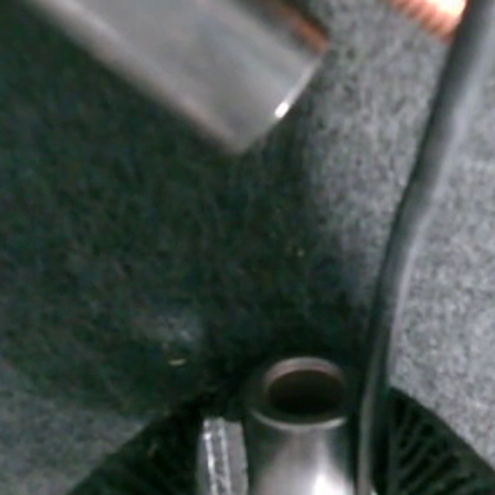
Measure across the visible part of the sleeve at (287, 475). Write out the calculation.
Physical size ≈ 1.7 cm
Endpoints: (250, 478), (353, 470)
Apparent size = √((353 − 250)² + (478 − 470)²) = 103 px
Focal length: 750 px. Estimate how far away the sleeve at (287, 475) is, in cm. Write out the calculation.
Distance from the camera = focal length × physical size ÷ apparent size = 750 × 1.7 ÷ 103 = 12.4 cm
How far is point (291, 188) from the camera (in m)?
0.132
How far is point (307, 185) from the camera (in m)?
0.132
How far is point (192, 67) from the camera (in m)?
0.100
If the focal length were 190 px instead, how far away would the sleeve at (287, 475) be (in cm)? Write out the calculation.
Distance from the camera = focal length × physical size ÷ apparent size = 190 × 1.7 ÷ 103 = 3.1 cm
